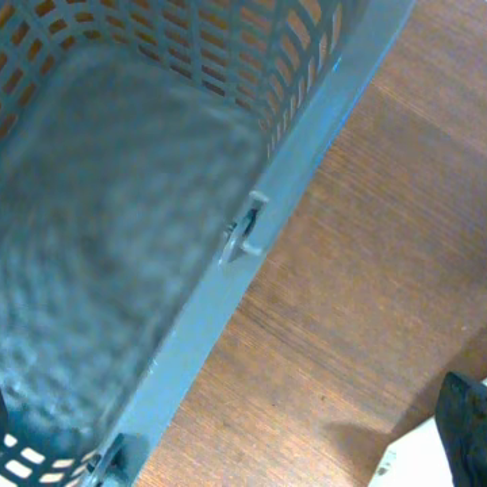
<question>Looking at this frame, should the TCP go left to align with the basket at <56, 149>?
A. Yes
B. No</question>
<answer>A.</answer>
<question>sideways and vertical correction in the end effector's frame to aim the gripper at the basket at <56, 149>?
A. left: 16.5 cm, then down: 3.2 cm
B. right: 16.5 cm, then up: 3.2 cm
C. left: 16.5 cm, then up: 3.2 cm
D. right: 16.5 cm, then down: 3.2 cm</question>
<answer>A.</answer>
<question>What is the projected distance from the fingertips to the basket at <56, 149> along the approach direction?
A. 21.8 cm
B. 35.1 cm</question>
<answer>B.</answer>
